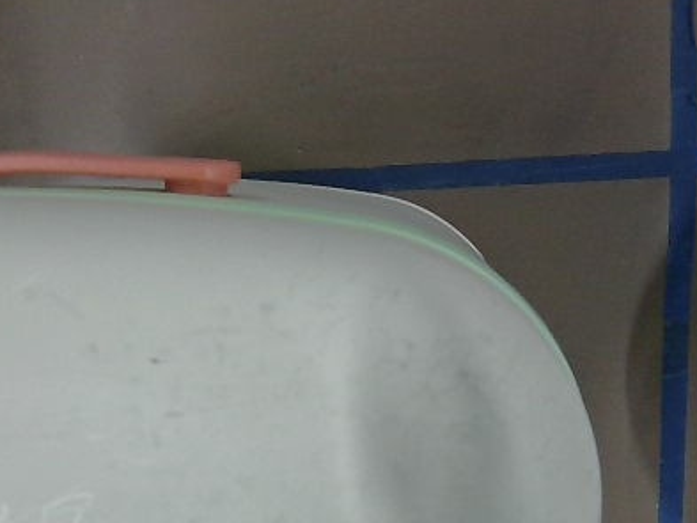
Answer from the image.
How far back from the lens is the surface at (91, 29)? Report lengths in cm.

It's 32.3 centimeters away.

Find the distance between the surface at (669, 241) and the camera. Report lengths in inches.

I'd say 12.5 inches.

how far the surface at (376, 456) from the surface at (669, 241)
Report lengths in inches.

roughly 8.3 inches

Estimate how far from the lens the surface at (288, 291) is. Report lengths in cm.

Around 15.0 centimeters.

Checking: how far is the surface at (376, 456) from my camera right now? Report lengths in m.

Approximately 0.148 meters.

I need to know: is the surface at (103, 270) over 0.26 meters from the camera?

no

